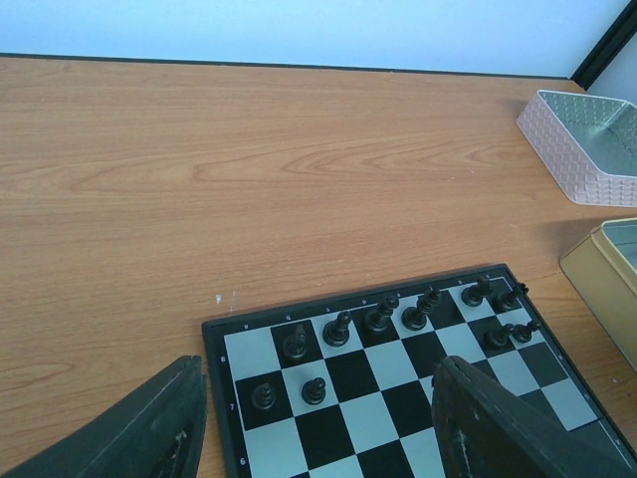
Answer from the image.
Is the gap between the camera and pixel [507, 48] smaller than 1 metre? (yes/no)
Yes
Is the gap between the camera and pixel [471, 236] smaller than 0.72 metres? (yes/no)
Yes
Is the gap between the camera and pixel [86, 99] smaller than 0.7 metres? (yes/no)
Yes
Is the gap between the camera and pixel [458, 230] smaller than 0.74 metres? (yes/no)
Yes
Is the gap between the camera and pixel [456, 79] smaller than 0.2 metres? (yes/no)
No
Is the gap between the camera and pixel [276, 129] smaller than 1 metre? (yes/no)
Yes
